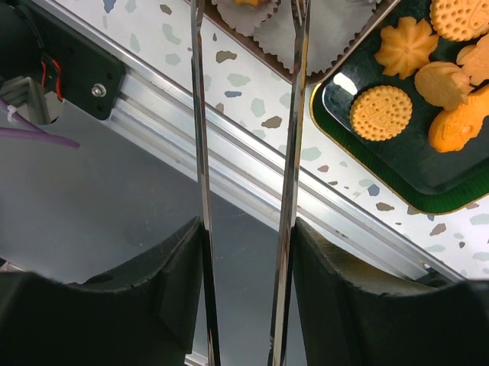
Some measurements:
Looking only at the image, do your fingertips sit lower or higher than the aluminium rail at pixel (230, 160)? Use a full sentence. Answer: The fingertips are lower in the image.
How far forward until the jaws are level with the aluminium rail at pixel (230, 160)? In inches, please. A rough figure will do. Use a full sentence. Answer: The forward offset of the aluminium rail at pixel (230, 160) from the gripper's fingertips along the tool axis is 6 inches.
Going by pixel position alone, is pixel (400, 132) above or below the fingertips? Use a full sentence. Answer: In the picture, pixel (400, 132) is above the fingertips.
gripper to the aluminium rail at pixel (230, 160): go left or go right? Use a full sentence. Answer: Measured against the claw, the aluminium rail at pixel (230, 160) lies left.
